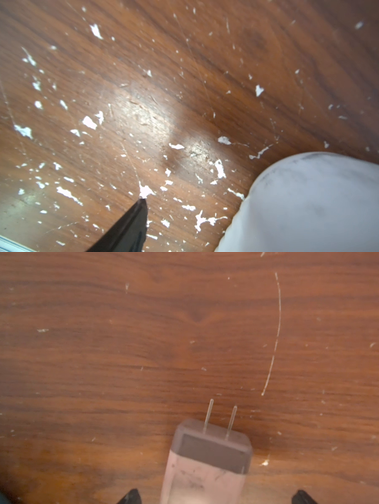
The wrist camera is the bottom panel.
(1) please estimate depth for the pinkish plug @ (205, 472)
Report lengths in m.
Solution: 0.093 m
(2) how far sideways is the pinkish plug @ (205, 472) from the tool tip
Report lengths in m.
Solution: 0.004 m left
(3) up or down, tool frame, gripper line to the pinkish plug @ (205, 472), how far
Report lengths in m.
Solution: 0.008 m up
